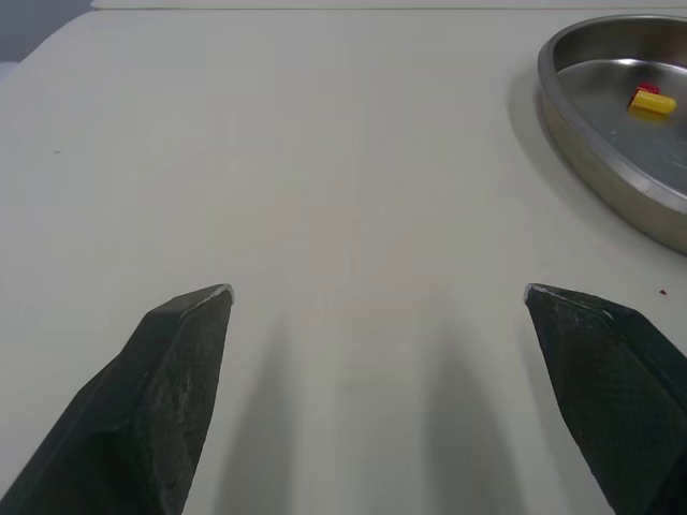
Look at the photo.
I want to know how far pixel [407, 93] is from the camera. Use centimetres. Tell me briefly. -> Around 23.0cm.
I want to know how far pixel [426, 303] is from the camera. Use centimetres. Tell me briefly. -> Around 13.9cm.
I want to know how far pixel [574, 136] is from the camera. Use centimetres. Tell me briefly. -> Around 17.0cm.
